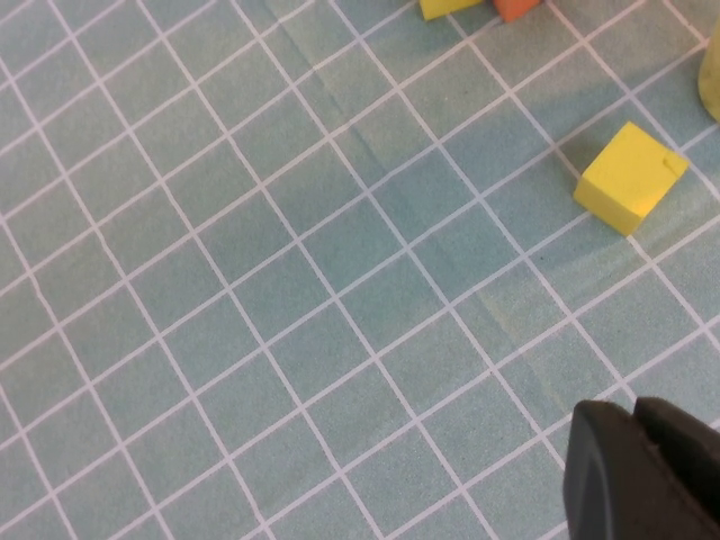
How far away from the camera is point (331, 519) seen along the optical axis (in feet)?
1.129

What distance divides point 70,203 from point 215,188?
8.9 cm

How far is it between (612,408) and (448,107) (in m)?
0.292

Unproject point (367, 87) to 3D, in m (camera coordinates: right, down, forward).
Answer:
(0.003, -0.108, 0.389)

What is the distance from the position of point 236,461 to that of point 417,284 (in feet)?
0.435

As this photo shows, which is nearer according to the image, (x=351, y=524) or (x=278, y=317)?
(x=351, y=524)

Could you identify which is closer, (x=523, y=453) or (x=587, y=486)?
(x=587, y=486)

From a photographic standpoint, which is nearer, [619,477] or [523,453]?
[619,477]

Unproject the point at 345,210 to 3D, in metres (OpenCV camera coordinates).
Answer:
(-0.009, -0.036, 0.376)

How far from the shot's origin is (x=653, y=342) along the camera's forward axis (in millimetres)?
335

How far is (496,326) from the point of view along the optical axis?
1.146ft

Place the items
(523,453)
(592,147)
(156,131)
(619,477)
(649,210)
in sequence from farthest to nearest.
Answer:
(156,131) > (592,147) > (523,453) > (649,210) > (619,477)

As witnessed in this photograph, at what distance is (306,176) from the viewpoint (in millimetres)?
385

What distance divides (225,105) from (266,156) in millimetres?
42

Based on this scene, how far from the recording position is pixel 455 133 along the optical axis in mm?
374

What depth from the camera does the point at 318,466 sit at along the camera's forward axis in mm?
351

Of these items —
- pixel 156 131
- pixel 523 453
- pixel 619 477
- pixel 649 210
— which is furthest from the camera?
pixel 156 131

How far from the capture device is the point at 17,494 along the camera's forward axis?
1.229 feet

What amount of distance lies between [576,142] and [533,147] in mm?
22

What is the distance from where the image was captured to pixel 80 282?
395mm

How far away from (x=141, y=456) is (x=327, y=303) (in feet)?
0.422

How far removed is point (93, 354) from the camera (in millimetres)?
384

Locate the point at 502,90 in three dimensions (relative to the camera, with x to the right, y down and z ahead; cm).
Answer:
(7.7, -10.2, 37.4)
